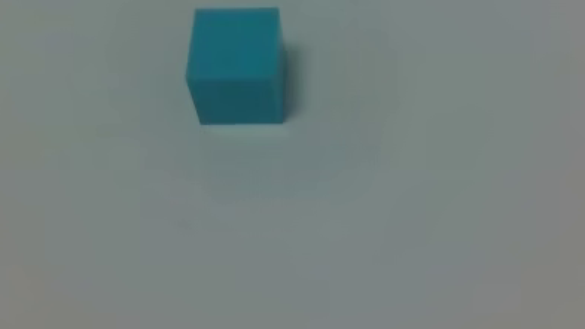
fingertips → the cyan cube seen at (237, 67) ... 284 millimeters
